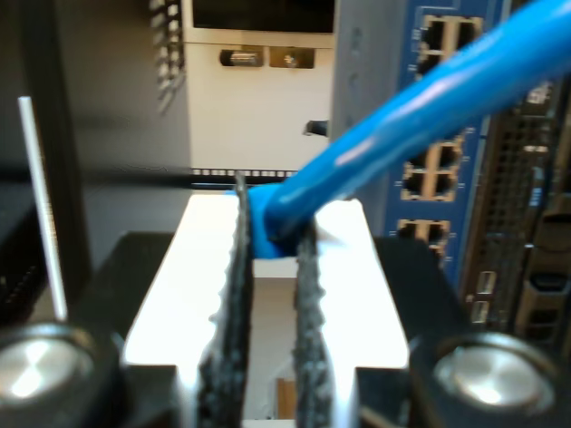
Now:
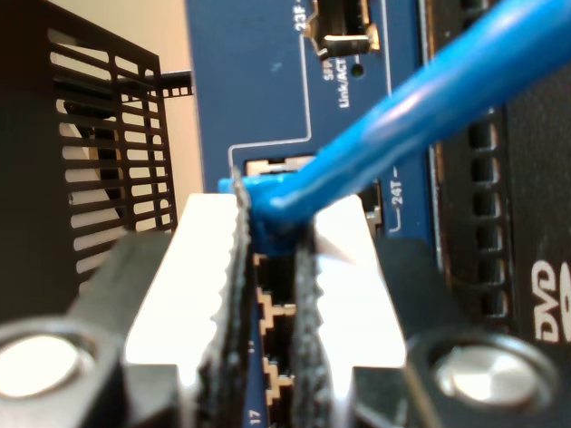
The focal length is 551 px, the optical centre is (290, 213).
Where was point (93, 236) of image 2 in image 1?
[161, 30]
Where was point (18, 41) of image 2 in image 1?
out of view
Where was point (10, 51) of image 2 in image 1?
out of view
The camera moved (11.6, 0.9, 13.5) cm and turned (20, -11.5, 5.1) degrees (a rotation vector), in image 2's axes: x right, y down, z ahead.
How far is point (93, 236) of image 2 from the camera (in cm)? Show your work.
Same point in image 1: (161, 30)
Lens distortion: small
Corrected for the turn = (161, 30) rotated by (-20, 11.5, -5.1) degrees = (272, 237)
Parallax in x = 272 - 93 = 179 px
Pixels from centre = 272 - 290 = -18 px
Depth = (focal length * move right - pixels from centre * move ahead) / parallax = (551 * 11.6 - (-18) * 13.5) / 179 = (6391.6 - (-243)) / 179 = 6634.6 / 179 = 37.1 cm
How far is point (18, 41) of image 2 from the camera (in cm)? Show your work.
Same point in image 1: out of view, so can't triangulate
Estimated depth ≈ 31.5 cm
